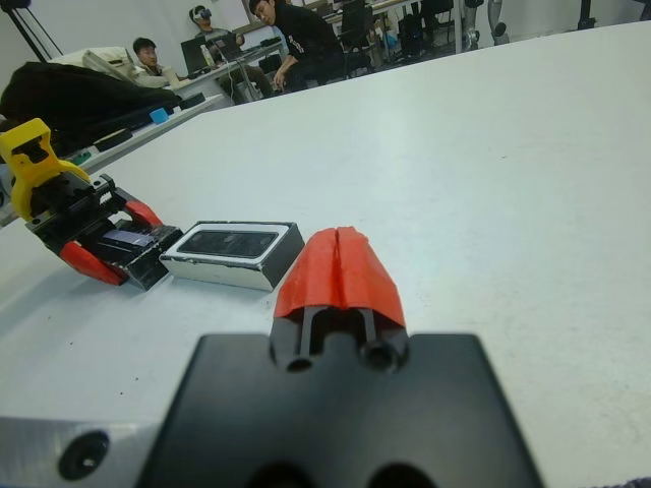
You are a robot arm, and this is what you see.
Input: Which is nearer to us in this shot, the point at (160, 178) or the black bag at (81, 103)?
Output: point at (160, 178)
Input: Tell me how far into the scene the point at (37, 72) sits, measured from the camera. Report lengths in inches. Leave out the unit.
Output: 33.4
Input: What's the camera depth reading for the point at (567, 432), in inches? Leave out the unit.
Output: 3.8
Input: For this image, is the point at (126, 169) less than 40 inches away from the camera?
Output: yes
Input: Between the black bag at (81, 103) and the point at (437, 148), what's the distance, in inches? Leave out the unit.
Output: 44.6
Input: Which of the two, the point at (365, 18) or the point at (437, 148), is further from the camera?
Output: point at (365, 18)
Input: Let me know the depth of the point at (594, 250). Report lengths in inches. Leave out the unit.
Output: 5.8
